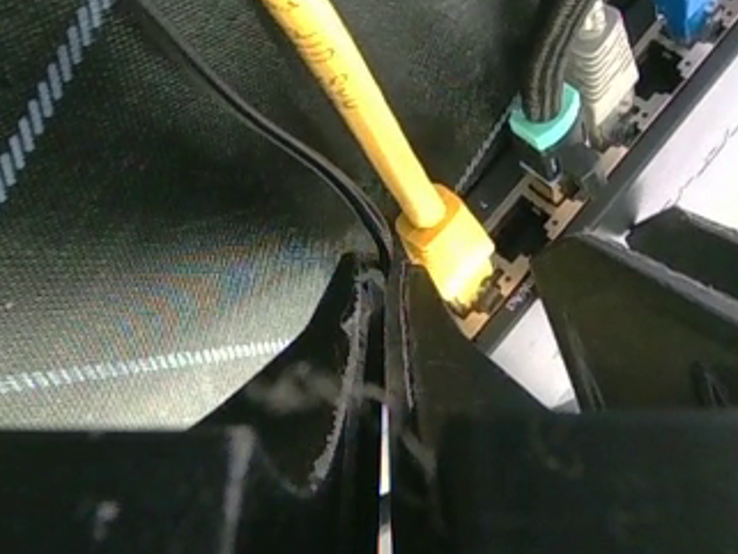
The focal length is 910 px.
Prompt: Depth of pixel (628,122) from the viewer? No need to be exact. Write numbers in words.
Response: Seventeen centimetres.

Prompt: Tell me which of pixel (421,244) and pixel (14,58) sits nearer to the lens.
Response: Pixel (14,58).

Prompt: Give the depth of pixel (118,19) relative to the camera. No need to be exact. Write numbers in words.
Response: Nine centimetres.

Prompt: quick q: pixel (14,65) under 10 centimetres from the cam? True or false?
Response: True.

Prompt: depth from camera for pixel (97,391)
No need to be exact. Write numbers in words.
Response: Thirteen centimetres.

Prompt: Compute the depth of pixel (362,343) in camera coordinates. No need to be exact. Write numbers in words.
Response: Eleven centimetres.

